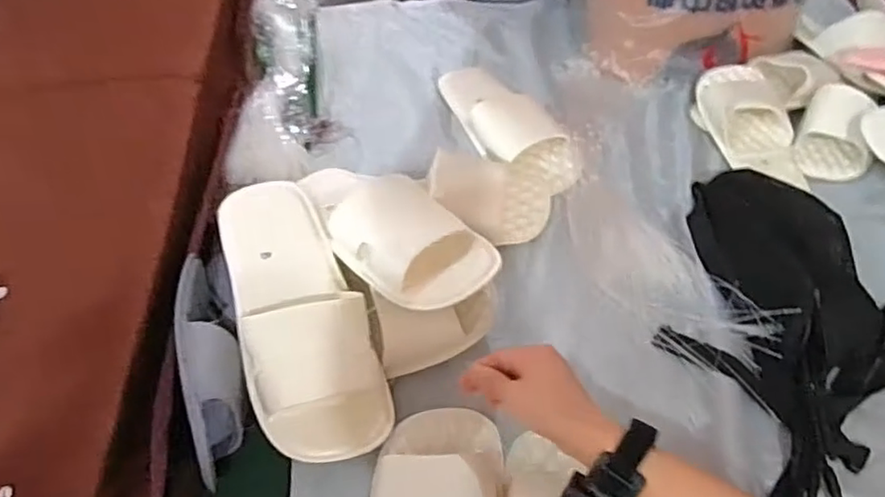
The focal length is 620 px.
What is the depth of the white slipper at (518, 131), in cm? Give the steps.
Edge pixels: (438, 88), (581, 169)
Physical span parallel to the image plane ≈ 20.9 cm
Span in the image = √((581 - 438)² + (169 - 88)²) = 164 px
Distance from the camera = focal length · physical span / span in the image = 620 · 20.9 / 164 = 79.0 cm
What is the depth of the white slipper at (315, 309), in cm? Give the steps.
Edge pixels: (259, 183), (337, 462)
Physical span parallel to the image plane ≈ 25.9 cm
Span in the image = √((337 - 259)² + (462 - 183)²) = 290 px
Distance from the camera = focal length · physical span / span in the image = 620 · 25.9 / 290 = 55.4 cm
